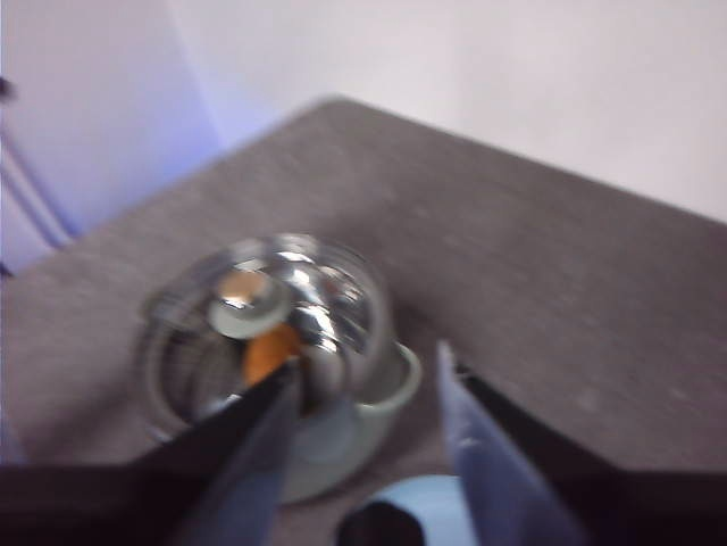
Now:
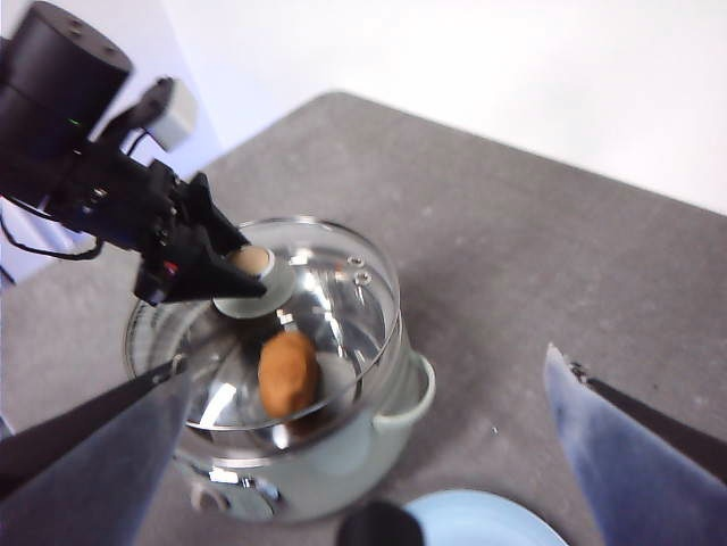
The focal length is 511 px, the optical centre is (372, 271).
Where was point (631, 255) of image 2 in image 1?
[617, 255]
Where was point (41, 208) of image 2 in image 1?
moved
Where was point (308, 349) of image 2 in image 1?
[294, 341]
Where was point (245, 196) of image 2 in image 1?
[242, 195]
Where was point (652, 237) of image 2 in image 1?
[639, 238]
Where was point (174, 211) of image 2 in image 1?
moved
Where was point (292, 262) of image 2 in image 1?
[282, 253]
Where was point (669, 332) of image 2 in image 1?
[653, 329]
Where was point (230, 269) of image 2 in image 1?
moved
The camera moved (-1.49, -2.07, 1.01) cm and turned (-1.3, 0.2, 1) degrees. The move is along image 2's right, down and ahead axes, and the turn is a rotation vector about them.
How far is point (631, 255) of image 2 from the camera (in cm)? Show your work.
Same point in image 1: (617, 255)
Lens distortion: small
With the camera's turn undone = (617, 255) rotated by (1.3, -0.2, -1) degrees = (615, 239)
Shift in x = 615 - 631 = -16 px
Pixels from centre = 615 - 372 = 243 px
Depth = (focal length * move right - pixels from centre * move ahead) / shift = (511 * (-1.49) - 243 * 1.01) / (-16) = (-761.39 - 245.43) / (-16) = -1006.82 / (-16) = 62.9 cm
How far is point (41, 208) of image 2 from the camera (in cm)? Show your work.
Same point in image 1: it moved, so can't triangulate
Estimated depth: about 33.6 cm
